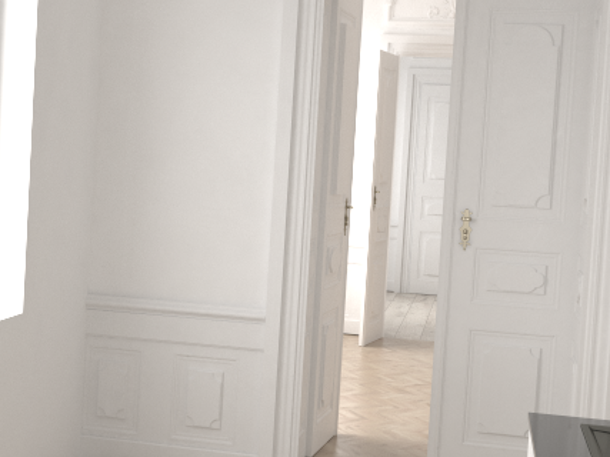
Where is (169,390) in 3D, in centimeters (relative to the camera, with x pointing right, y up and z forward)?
(-64, -77, 595)

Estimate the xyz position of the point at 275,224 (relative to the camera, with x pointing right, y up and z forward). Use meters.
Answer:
(-0.14, 0.02, 5.80)

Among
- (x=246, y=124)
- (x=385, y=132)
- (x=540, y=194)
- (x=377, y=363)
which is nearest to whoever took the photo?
(x=246, y=124)

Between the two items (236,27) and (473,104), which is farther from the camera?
(473,104)

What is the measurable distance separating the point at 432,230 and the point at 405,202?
45 cm

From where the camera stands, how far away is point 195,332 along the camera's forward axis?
232 inches

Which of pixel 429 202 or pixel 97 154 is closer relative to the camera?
pixel 97 154

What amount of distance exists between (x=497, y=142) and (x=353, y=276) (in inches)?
193

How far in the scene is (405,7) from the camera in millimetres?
10910

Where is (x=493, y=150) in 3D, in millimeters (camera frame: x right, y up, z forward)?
(902, 378, 6268)

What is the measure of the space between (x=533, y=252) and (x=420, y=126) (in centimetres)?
861

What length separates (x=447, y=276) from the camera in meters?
6.31

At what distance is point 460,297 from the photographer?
249 inches

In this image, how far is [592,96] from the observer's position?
579 centimetres

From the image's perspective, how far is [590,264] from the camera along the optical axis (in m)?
5.67

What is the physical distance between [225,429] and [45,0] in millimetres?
2164

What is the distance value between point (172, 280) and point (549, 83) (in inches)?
79.8

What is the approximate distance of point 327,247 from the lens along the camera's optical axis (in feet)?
21.5

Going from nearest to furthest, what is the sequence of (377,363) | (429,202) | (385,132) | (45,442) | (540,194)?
(45,442)
(540,194)
(377,363)
(385,132)
(429,202)

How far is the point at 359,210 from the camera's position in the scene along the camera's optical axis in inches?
435

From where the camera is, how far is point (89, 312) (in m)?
5.97

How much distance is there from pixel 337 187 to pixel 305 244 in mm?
800

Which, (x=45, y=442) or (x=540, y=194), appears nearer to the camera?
(x=45, y=442)
